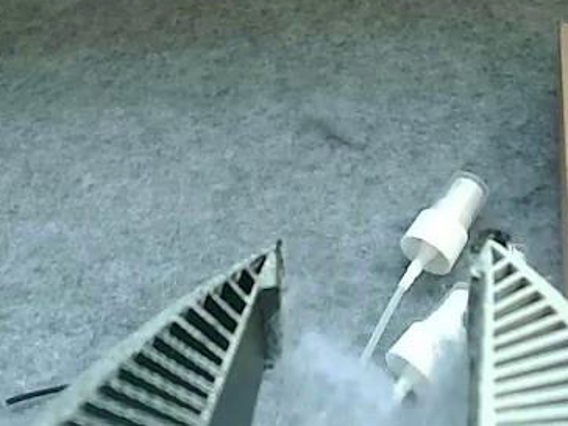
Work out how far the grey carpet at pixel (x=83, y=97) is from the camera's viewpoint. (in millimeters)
About 395 mm.
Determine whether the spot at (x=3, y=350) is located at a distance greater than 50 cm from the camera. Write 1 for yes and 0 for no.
0
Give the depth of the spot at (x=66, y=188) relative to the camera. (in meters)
Roughly 0.357 m.
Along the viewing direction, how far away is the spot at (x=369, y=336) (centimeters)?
I'd say 28.0 cm.
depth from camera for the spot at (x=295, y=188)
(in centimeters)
About 32.9 cm.
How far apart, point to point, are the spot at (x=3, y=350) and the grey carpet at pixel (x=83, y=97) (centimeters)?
Around 14.9 cm.
